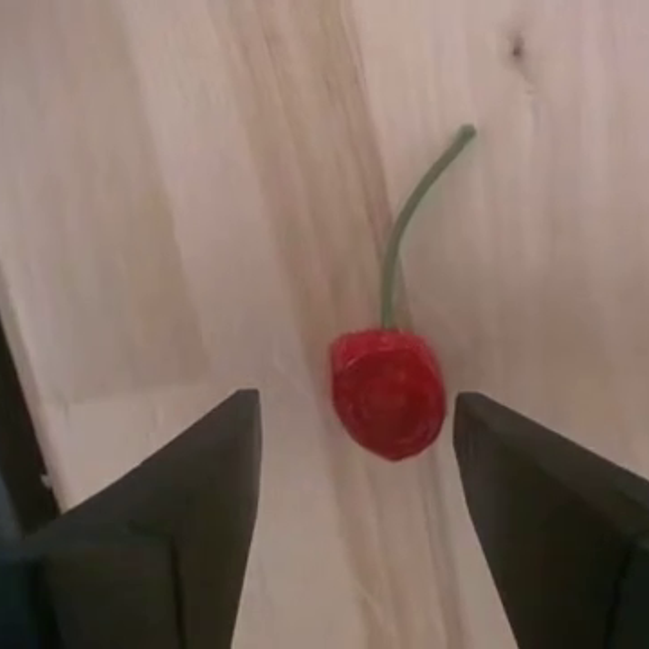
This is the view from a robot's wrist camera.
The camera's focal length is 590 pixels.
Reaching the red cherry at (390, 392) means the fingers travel 0.004 m to the right, 0.004 m up and 0.004 m forward.
